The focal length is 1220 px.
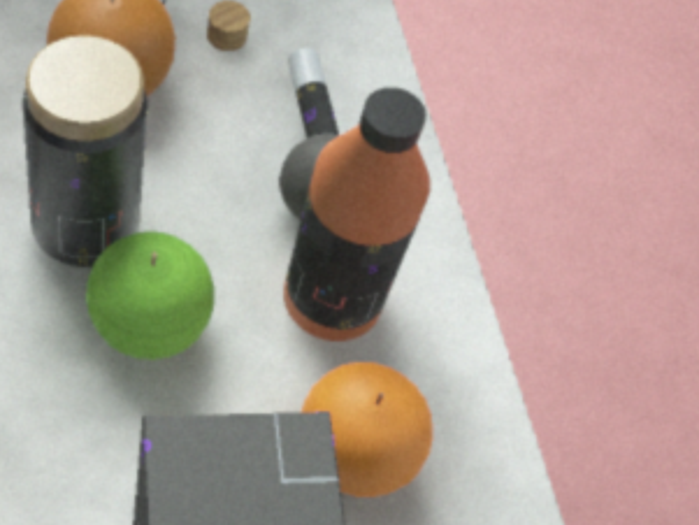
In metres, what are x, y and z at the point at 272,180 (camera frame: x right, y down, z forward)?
(-0.048, -0.052, 0.768)

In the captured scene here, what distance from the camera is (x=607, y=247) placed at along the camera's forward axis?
1.940m

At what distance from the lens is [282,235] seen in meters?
0.748

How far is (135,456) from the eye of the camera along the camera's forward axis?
2.153 feet

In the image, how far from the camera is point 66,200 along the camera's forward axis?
0.647 m

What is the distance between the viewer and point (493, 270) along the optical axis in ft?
6.168

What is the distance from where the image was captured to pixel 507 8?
2.176 metres

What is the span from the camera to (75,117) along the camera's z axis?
0.596m

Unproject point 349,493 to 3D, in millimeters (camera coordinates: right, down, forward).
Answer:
(-1, 120, 644)

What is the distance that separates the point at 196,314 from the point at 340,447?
10.5cm

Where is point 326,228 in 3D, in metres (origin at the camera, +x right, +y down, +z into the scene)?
(-0.012, -0.017, 0.630)

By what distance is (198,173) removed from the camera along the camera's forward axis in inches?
29.96

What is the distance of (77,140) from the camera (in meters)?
0.608
